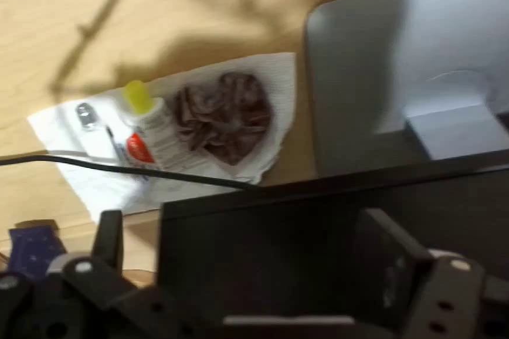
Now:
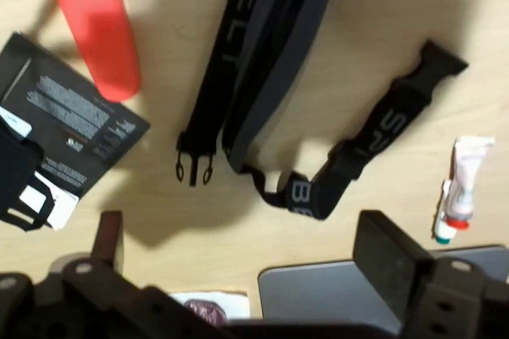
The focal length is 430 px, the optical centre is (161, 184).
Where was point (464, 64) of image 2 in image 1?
out of view
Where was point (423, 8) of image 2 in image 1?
out of view
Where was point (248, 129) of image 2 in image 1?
out of view
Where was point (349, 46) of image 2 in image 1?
out of view
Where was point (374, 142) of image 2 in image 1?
out of view
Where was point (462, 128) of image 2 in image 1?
out of view
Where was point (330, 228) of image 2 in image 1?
out of view
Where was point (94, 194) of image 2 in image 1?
out of view
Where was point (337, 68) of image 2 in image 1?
out of view
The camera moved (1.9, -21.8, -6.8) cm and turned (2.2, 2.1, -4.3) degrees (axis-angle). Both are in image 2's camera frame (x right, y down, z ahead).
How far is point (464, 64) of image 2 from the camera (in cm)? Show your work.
Same point in image 1: out of view, so can't triangulate
Estimated depth ≈ 30.2 cm
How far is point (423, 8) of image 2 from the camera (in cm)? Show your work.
Same point in image 1: out of view, so can't triangulate
Estimated depth ≈ 29.0 cm
